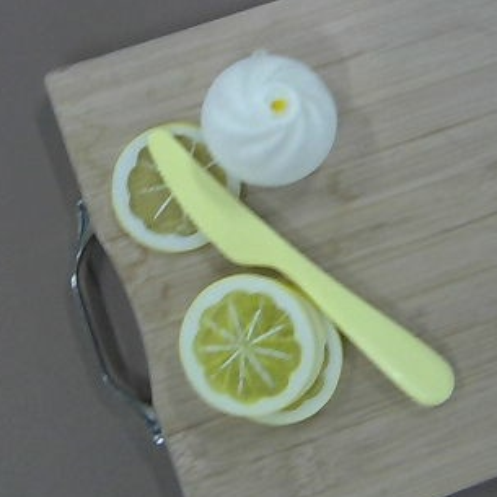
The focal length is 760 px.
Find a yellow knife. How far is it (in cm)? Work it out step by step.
Position in the image: (233, 227)
Opposite edges: (151, 157), (446, 399)
Apparent size = sqrt((446 - 151)^2 + (399 - 157)^2) = 382 px
Real size: about 16.8 cm
Distance from the camera = focal length * real size / apparent size = 760 * 16.8 / 382 = 33.4 cm
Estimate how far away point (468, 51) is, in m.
0.37
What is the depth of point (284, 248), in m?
0.34
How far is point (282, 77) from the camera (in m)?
0.32
